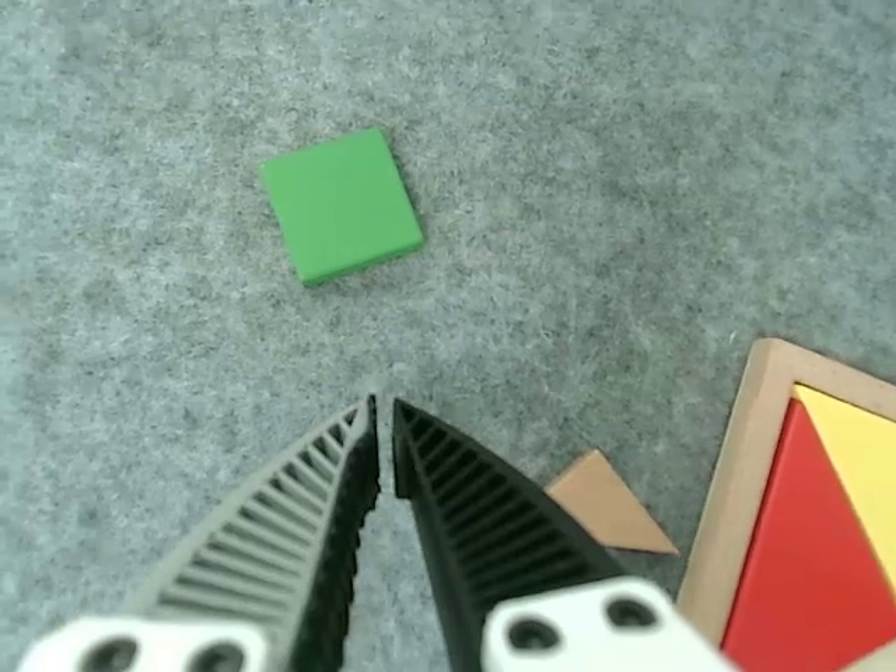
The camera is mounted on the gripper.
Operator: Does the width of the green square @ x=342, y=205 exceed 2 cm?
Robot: yes
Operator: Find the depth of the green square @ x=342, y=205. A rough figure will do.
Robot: 17 cm
